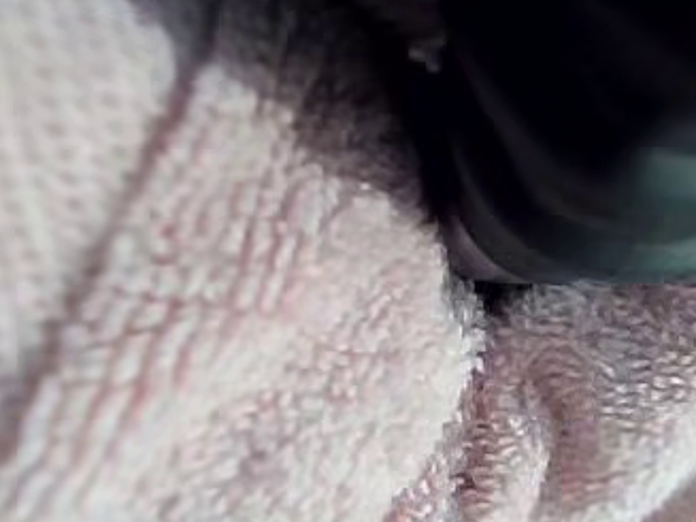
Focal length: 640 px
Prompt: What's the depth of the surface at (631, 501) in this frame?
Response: approx. 7.8 centimetres

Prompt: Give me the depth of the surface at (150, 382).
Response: approx. 7.7 centimetres

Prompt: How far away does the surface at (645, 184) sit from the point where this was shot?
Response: approx. 6.6 centimetres

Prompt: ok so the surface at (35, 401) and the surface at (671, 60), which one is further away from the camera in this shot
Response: the surface at (35, 401)

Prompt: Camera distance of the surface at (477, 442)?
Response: approx. 7.9 centimetres

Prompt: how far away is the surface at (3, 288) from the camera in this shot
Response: approx. 7.8 centimetres

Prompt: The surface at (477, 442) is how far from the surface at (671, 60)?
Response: approx. 4.9 centimetres

